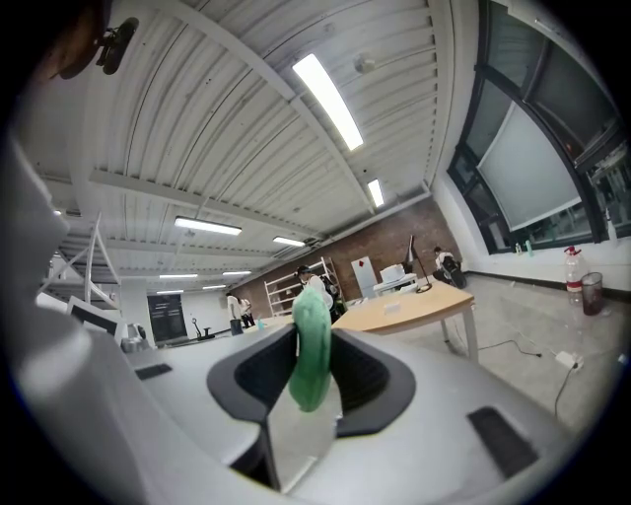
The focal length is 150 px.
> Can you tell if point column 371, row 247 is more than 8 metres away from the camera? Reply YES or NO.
NO
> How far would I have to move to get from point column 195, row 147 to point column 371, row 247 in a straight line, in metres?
4.79 metres
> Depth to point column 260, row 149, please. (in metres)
1.64 metres
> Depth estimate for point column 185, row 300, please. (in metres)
5.13 metres
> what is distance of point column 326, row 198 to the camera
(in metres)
3.29 metres
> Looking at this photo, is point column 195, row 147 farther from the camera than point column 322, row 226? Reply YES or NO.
NO
